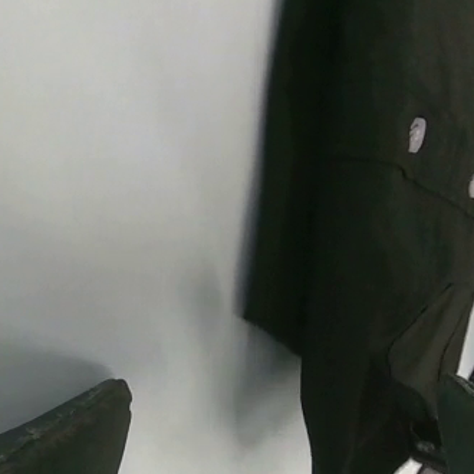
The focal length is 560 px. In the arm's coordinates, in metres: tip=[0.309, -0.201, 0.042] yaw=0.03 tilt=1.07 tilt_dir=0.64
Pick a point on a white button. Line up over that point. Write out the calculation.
White button: at (417, 131)
Where the gripper would land: (187, 355)
Offset right in the image ≈ 0.074 m
Offset up in the image ≈ 0.061 m
Image right, in the arm's axes = (cos(yaw), sin(yaw)) = (cos(0.03), sin(0.03)) = (1.000, 0.030)
Image up, in the arm's axes = (-sin(yaw), cos(yaw)) = (-0.030, 1.000)
Move = offset right · image right + offset up · image up = 0.074 · (1.000, 0.030) + 0.061 · (-0.030, 1.000) = (0.072, 0.063) m
New position = tip + move = (0.309, -0.201) + (0.072, 0.063) = (0.381, -0.138) m
Length of the move = √(0.072² + 0.063²) = 0.096 m
Lined up to begin with (within 0.02 m)? 0.096 ≥ 0.02, so no
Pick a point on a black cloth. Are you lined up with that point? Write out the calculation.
Black cloth: at (379, 183)
Where the gripper would land: (187, 355)
Offset right in the image ≈ 0.049 m
Offset up in the image ≈ 0.048 m
Image right, in the arm's axes = (cos(yaw), sin(yaw)) = (cos(0.03), sin(0.03)) = (1.000, 0.030)
Image up, in the arm's axes = (-sin(yaw), cos(yaw)) = (-0.030, 1.000)
Move = offset right · image right + offset up · image up = 0.049 · (1.000, 0.030) + 0.048 · (-0.030, 1.000) = (0.048, 0.049) m
New position = tip + move = (0.309, -0.201) + (0.048, 0.049) = (0.357, -0.152) m
Length of the move = √(0.048² + 0.049²) = 0.069 m
Lined up (within 0.02 m)? 0.069 ≥ 0.02, so no
